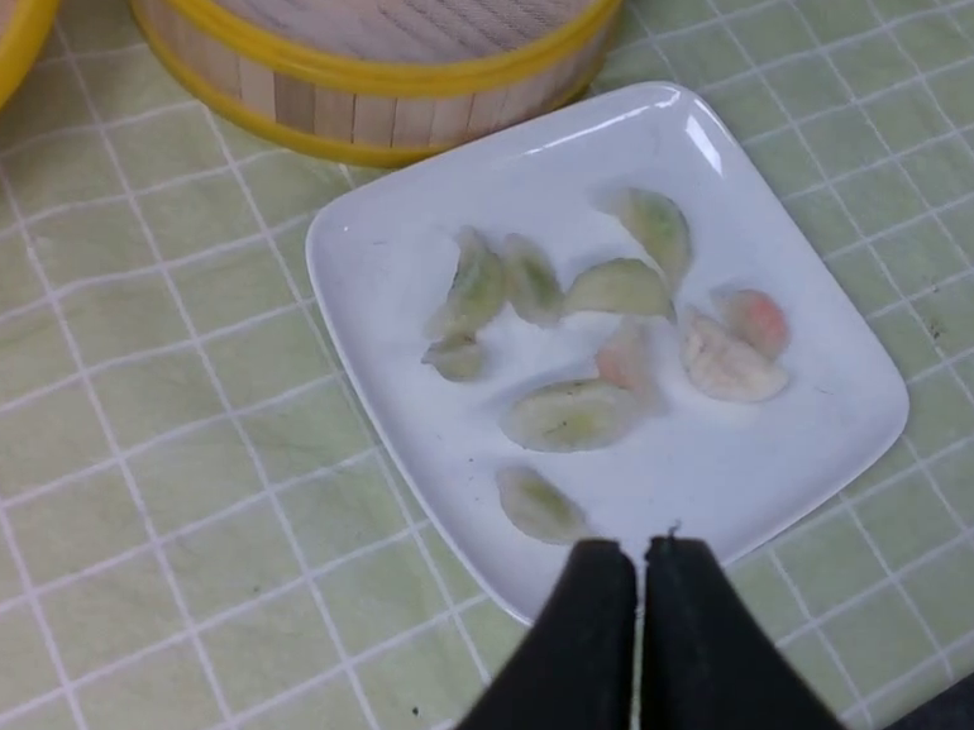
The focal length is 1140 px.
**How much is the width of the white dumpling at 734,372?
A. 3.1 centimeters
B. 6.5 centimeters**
A

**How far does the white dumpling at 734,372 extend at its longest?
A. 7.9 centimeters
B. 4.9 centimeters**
B

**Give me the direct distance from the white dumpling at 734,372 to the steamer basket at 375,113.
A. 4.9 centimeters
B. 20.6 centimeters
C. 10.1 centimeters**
B

